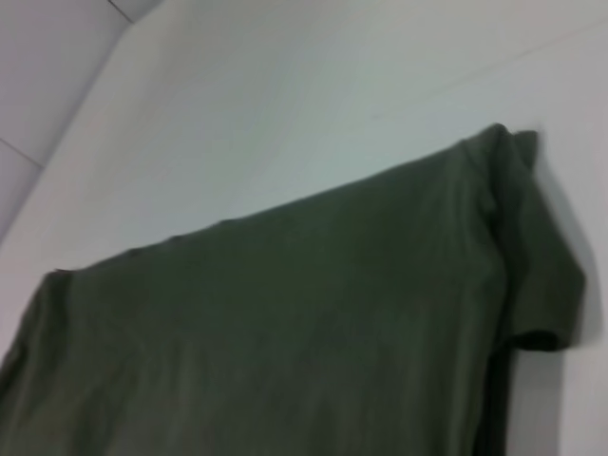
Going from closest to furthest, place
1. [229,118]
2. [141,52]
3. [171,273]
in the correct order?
[171,273] → [229,118] → [141,52]

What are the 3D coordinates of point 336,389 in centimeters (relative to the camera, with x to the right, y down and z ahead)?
(1.4, 8.2, 29.8)

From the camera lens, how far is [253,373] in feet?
1.138

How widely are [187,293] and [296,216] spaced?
0.110 m

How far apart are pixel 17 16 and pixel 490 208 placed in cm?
101.3

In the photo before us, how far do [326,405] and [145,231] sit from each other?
332 mm

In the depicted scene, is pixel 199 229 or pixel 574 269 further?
pixel 199 229

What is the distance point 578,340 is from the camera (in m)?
0.239

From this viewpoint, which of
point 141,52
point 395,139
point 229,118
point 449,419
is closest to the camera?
point 449,419

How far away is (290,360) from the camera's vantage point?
33.3 cm

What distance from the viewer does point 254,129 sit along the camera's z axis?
546mm

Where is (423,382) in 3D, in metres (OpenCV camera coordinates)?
(0.052, 0.070, 0.266)

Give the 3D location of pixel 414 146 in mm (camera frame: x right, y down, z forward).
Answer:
(69, -55, 374)

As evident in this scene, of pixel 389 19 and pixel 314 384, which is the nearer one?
pixel 314 384

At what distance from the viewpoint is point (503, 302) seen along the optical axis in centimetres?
27.0

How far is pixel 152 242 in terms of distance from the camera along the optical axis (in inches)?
21.47

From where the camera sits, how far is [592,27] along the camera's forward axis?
0.334m

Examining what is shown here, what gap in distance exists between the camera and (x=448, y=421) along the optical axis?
0.810 feet

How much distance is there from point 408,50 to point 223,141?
0.688 ft

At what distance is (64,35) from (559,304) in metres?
1.089

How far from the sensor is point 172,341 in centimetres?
42.4

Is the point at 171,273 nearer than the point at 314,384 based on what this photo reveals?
No

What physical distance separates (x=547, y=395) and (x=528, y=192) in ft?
0.337
